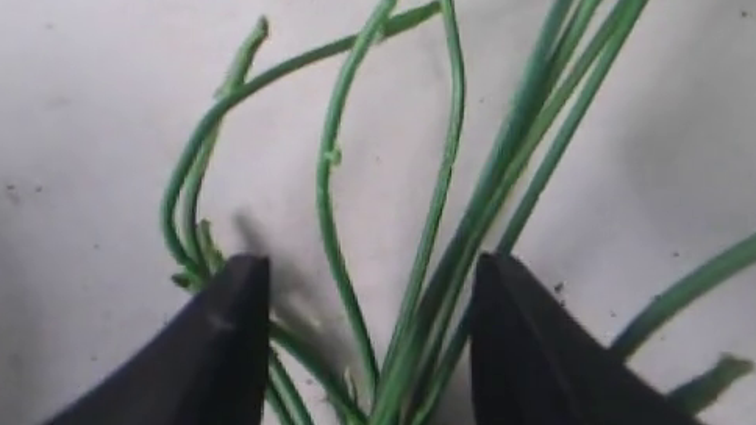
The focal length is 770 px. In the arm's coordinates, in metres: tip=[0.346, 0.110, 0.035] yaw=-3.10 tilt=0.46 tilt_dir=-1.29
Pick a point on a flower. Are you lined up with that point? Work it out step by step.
Flower: pixel (430, 233)
Spot straight below the gripper: (398, 268)
Error right in the image ≈ 0.007 m
Error up in the image ≈ 0.009 m
Image right, in the arm's axes = (cos(yaw), sin(yaw)) = (cos(-3.10), sin(-3.10)) = (-0.999, -0.042)
Image up, in the arm's axes = (-sin(yaw), cos(yaw)) = (0.042, -0.999)
Move = error right × image right + error up × image up = 0.007 × (-0.999, -0.042) + 0.009 × (0.042, -0.999) = (-0.007, -0.009) m
Target = tip + move = (0.346, 0.110) + (-0.007, -0.009) = (0.339, 0.101) m
Length of the move = √((-0.007)² + (-0.009)²) = 0.011 m
Lined up (within 0.02 m)? 0.011 < 0.02, so yes
